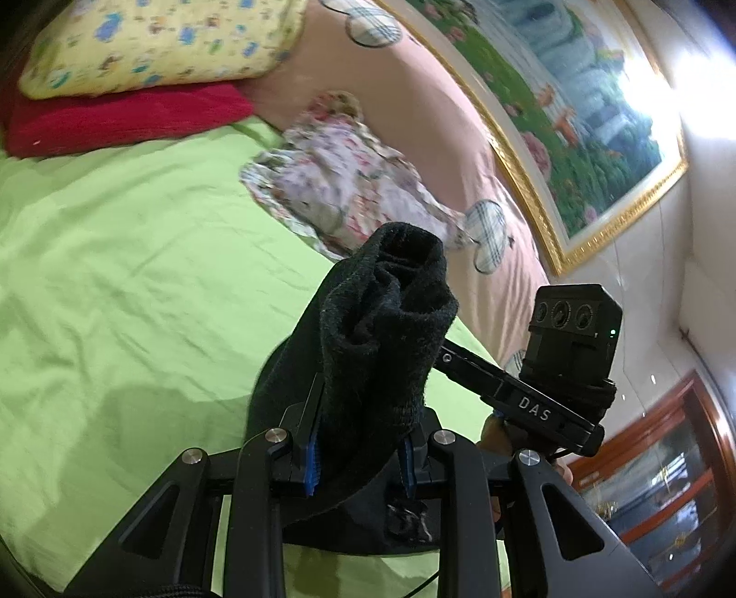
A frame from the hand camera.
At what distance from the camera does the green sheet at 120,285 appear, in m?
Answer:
The green sheet at 120,285 has a depth from the camera of 0.169 meters.
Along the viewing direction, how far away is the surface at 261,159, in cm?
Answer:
From the lens, the surface at 261,159 is about 43.1 centimeters away.
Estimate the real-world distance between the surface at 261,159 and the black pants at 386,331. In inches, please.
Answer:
Straight-line distance, the surface at 261,159 to the black pants at 386,331: 19.0 inches.
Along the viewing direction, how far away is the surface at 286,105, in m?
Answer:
The estimated depth of the surface at 286,105 from the camera is 0.455 meters.
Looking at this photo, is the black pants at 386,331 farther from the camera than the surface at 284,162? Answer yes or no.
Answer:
No.
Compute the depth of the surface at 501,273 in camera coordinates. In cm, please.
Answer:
The estimated depth of the surface at 501,273 from the camera is 75.4 centimeters.
